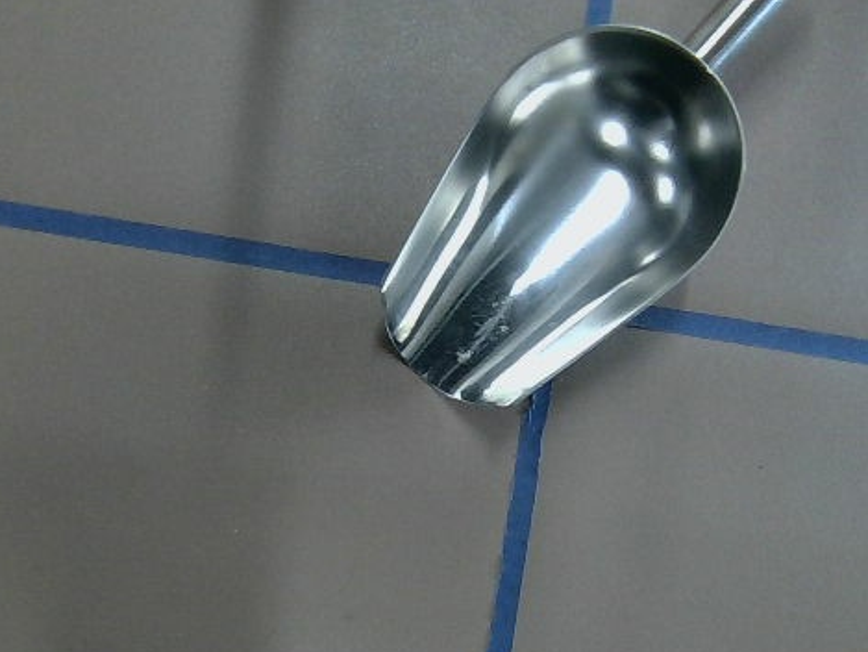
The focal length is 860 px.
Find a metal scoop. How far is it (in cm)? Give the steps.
Position in the image: (576, 208)
Endpoints: (480, 116), (705, 251)
Apparent size = sqrt((705 - 480)^2 + (251 - 116)^2) = 262 px
True size: about 9.6 cm
Distance = focal length * true size / apparent size = 860 * 9.6 / 262 = 31.5 cm
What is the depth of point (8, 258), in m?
0.338
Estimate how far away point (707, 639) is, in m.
0.347
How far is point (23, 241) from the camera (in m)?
0.338
